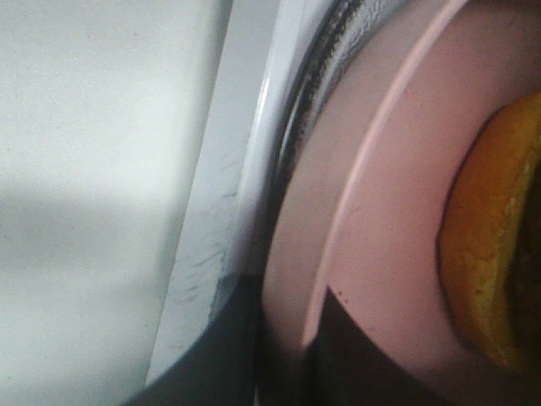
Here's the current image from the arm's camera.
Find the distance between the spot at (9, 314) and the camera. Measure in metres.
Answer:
I'd estimate 0.142 meters.
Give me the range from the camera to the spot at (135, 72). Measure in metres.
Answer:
Estimated at 0.153 meters.
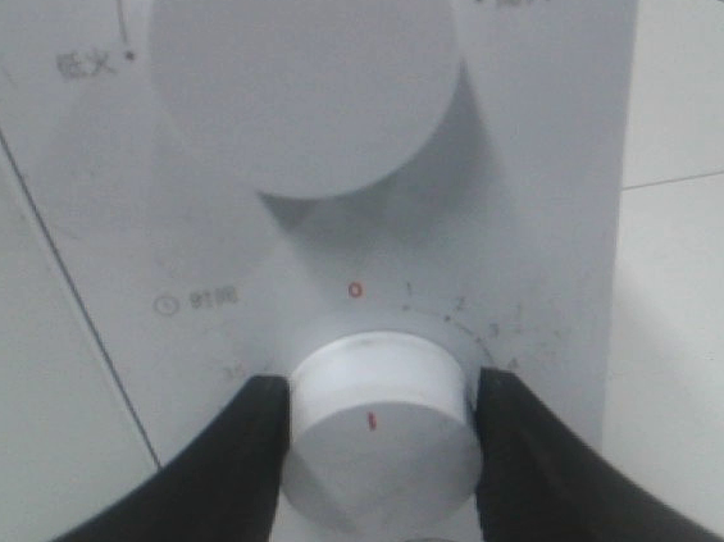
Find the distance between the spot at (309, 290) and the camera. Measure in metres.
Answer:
I'd estimate 0.112 meters.
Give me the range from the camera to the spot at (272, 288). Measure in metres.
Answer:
Estimated at 0.112 meters.
